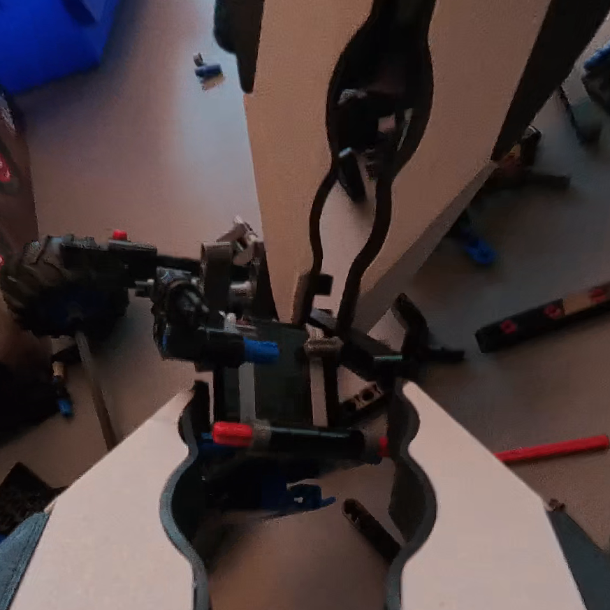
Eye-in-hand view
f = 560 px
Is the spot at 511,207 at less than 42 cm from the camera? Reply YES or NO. YES
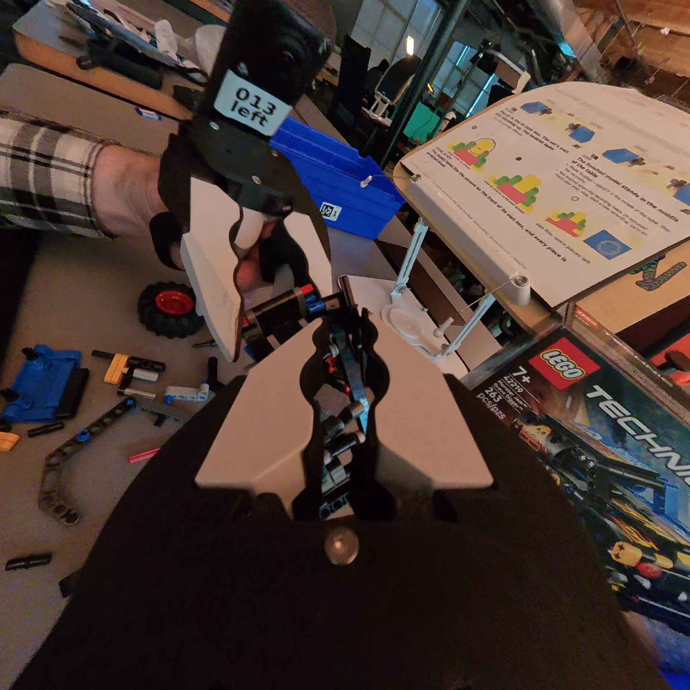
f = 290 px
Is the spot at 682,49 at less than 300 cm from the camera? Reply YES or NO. NO
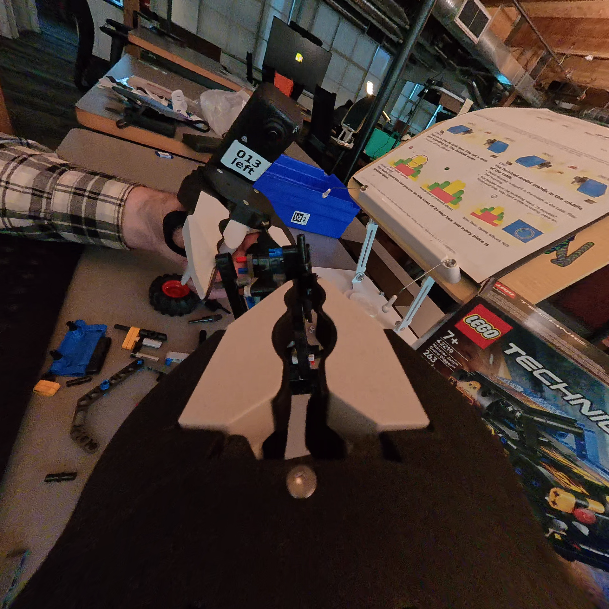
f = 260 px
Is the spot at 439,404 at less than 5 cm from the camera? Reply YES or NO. NO
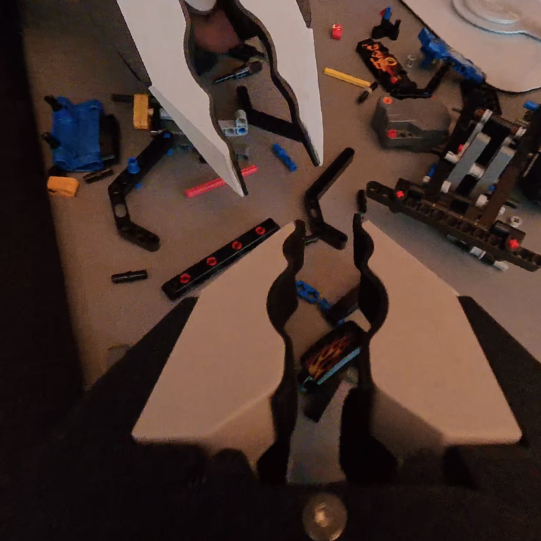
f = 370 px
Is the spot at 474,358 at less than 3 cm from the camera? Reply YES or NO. NO
